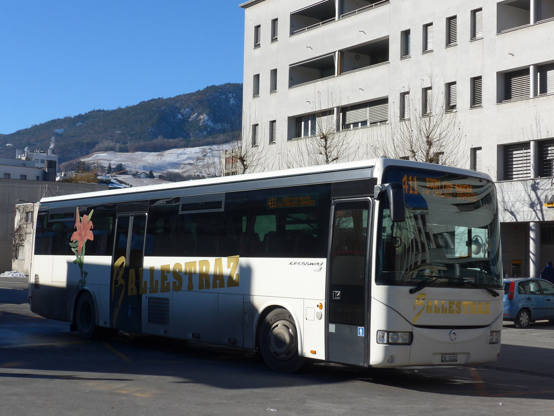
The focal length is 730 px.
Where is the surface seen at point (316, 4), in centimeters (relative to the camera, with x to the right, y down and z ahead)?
(227, -1168, 4181)

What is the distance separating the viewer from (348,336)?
9.97 metres

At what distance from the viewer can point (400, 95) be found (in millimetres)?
36666

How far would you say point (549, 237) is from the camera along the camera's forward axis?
1264 inches

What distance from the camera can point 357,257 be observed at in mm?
10032

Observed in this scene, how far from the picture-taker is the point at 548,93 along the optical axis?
3030cm

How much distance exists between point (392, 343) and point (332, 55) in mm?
33009

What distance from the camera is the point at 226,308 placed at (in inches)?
484

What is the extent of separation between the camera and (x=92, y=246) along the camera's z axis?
52.3ft

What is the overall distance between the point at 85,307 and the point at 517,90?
2287 cm

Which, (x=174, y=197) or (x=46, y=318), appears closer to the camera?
(x=174, y=197)

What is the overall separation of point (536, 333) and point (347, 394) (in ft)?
44.6

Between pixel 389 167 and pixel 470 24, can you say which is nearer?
pixel 389 167

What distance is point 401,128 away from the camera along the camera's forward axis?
35.7 m

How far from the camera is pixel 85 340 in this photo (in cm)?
1571

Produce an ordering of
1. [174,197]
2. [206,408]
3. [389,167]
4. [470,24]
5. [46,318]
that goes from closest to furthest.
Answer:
[206,408] → [389,167] → [174,197] → [46,318] → [470,24]

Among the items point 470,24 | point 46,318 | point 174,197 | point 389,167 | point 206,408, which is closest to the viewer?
point 206,408

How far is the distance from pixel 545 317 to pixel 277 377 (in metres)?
15.4

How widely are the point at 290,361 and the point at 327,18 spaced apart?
117 ft

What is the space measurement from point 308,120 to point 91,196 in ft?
88.2

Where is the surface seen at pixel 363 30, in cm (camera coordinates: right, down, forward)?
(463, -950, 3897)

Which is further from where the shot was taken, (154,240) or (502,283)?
(154,240)

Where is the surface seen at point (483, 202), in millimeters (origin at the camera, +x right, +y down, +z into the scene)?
(3046, -75, 10716)
